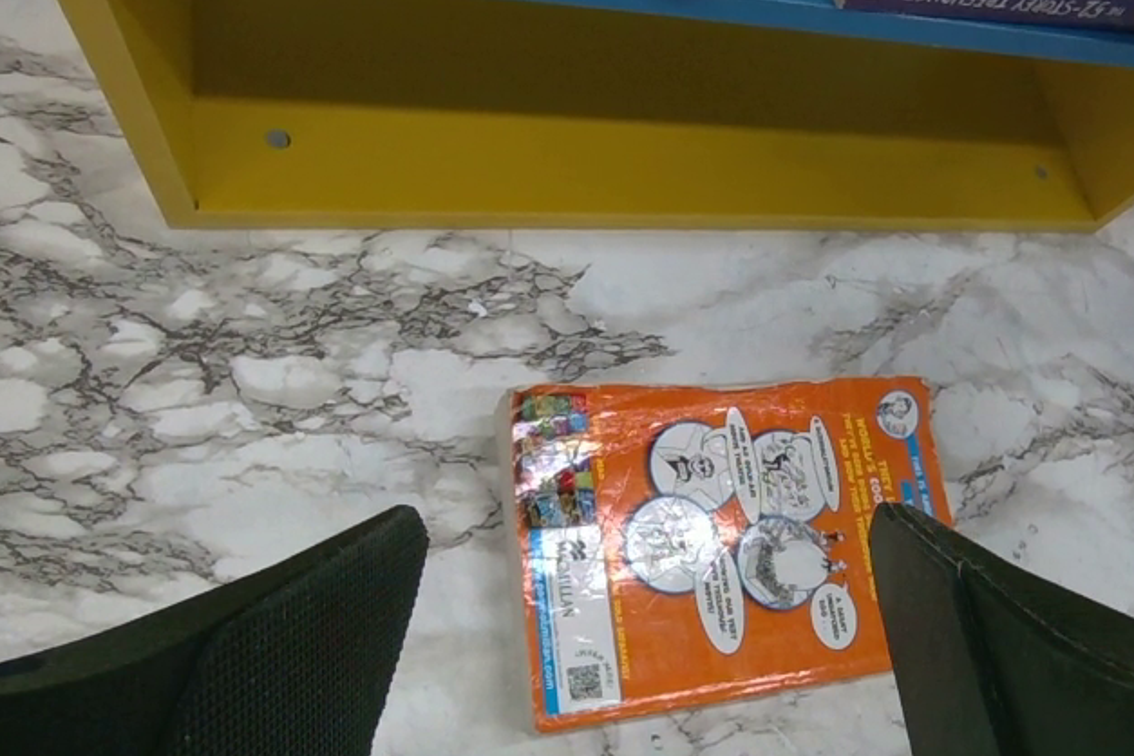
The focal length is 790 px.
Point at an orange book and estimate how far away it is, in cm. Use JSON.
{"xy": [700, 494], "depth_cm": 32.2}
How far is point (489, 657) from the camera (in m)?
0.301
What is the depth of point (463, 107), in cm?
36.7
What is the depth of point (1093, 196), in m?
0.486
